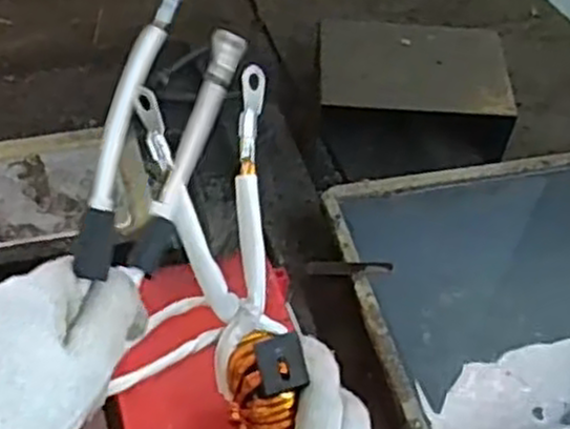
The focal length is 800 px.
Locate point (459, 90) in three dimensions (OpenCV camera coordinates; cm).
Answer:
(18.6, -13.1, 84.7)

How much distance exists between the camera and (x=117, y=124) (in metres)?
0.36

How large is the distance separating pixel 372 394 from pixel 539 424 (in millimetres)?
147

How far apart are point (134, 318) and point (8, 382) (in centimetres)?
7.5

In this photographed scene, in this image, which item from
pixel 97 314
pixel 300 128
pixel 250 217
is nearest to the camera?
pixel 97 314

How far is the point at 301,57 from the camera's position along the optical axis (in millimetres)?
988

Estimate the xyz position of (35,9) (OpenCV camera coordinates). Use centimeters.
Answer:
(-31.0, -25.4, 98.9)

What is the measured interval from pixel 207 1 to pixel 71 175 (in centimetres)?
43.1

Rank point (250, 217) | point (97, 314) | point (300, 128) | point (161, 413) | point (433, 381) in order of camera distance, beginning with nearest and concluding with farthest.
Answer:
point (97, 314)
point (250, 217)
point (161, 413)
point (433, 381)
point (300, 128)

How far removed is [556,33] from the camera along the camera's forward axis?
1053 mm

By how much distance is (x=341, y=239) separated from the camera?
2.284ft

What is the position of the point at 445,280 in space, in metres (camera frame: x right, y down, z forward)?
(0.140, 0.057, 0.694)

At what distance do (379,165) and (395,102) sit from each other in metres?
0.08

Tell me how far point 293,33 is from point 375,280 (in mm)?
459

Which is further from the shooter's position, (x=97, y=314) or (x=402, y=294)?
(x=402, y=294)

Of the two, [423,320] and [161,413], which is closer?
[161,413]

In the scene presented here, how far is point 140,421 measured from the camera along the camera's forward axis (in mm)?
520

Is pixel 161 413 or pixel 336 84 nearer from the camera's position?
pixel 161 413

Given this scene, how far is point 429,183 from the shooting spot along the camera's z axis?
75.4 centimetres

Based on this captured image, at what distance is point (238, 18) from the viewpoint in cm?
102.5

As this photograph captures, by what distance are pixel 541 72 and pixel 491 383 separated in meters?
0.51

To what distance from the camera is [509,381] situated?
62.9 centimetres

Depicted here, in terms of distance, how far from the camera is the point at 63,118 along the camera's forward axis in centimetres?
85.7
